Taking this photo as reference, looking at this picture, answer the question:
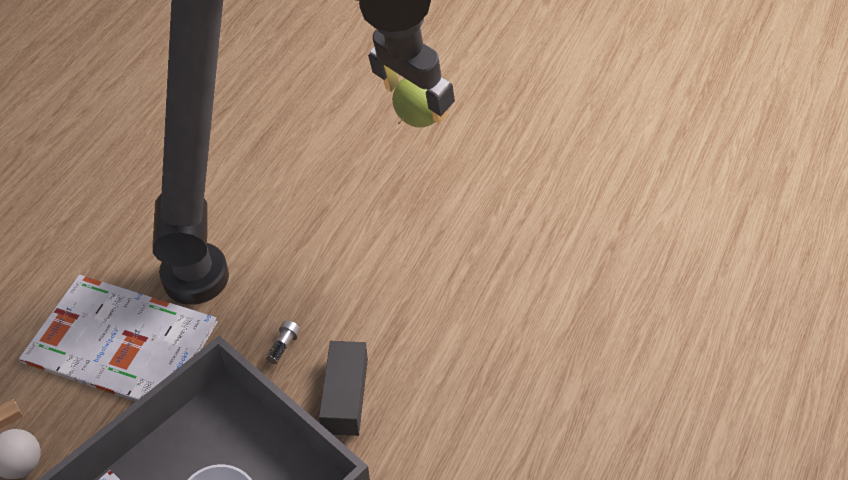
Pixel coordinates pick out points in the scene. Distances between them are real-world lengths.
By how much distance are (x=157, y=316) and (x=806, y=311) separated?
983 millimetres

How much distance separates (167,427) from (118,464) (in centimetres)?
8.2

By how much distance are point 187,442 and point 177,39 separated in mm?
564

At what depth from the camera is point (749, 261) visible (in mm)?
1662

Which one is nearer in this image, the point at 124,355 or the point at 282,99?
the point at 124,355

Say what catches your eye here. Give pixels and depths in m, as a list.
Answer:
- ball (18, 453): 1.406 m
- box (344, 387): 1.475 m

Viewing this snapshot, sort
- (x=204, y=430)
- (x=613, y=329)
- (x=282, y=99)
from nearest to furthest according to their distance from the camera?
(x=204, y=430), (x=613, y=329), (x=282, y=99)

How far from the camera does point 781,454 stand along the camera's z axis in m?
1.451

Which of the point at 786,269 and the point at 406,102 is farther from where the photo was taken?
the point at 786,269

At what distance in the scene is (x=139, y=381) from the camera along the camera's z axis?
5.017ft

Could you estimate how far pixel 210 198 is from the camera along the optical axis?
1.765 m

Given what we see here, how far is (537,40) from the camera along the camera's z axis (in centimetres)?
200.3

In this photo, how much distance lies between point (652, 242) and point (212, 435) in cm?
74.5

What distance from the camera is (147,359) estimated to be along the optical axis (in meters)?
1.553

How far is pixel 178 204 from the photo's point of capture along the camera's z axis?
4.847ft

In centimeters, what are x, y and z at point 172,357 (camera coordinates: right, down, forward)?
(-37.0, 17.3, 155.4)

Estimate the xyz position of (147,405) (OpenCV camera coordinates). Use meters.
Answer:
(-0.377, 0.226, 1.442)

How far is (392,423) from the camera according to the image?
1492mm
